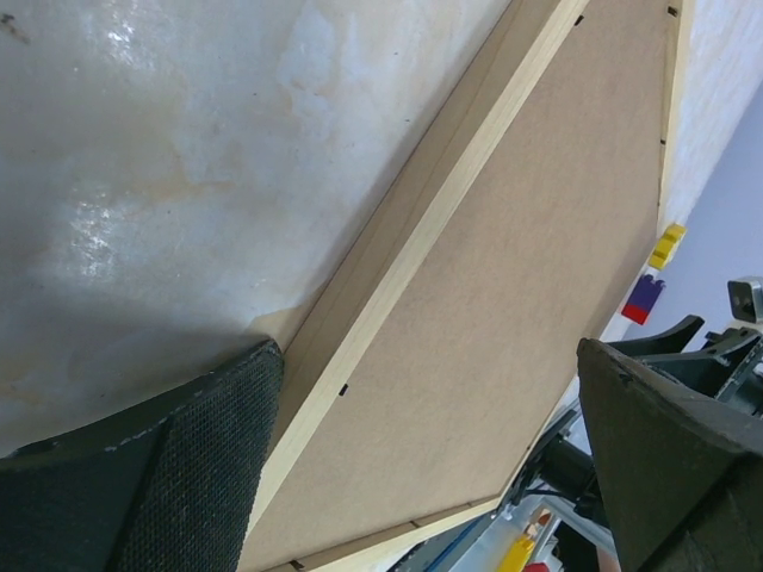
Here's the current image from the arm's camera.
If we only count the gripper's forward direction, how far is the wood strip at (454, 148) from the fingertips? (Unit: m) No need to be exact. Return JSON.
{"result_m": 0.05}
